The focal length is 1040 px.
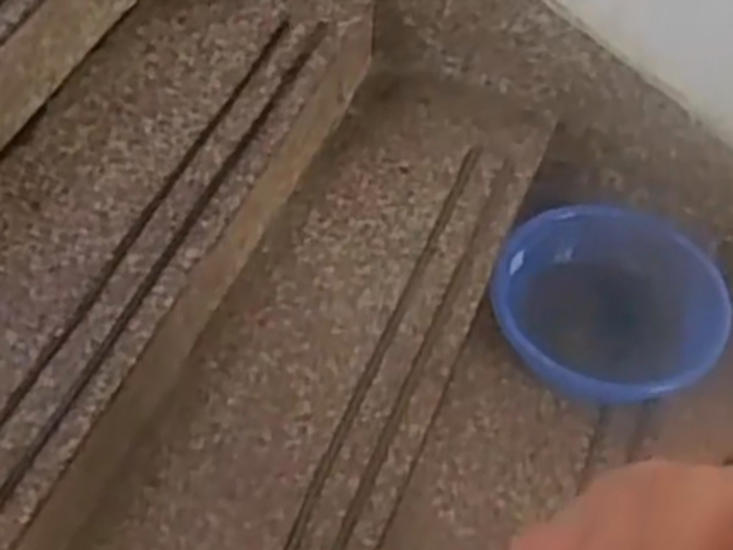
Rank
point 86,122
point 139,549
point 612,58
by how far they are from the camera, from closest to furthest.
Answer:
point 139,549 < point 86,122 < point 612,58

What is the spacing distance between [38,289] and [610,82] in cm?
83.4

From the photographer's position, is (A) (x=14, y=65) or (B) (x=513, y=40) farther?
(B) (x=513, y=40)

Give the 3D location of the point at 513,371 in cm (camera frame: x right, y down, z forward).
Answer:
(20.2, 13.3, 143.1)

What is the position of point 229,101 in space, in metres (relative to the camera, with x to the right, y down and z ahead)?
(-0.174, -0.221, 1.325)

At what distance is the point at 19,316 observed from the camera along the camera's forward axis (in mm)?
1114

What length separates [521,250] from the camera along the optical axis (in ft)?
4.824

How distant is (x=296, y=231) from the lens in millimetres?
1388

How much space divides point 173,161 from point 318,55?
0.829 feet

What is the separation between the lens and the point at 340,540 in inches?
44.72

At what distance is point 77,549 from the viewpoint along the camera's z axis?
1106 mm

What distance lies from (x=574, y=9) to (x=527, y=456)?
60.7 cm

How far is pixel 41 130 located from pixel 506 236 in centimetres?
63.5

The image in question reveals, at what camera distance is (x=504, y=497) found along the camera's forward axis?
4.343 feet

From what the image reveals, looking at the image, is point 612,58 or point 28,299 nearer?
point 28,299

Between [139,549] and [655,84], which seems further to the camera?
[655,84]

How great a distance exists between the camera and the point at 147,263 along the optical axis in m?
1.179

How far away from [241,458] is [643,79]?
2.522ft

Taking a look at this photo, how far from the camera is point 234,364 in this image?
4.123ft

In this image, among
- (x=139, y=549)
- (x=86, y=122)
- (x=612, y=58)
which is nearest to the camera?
(x=139, y=549)

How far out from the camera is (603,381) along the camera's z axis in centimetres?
135.4

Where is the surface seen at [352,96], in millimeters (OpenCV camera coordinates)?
(-20, -263, 1536)

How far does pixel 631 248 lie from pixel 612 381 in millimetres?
226
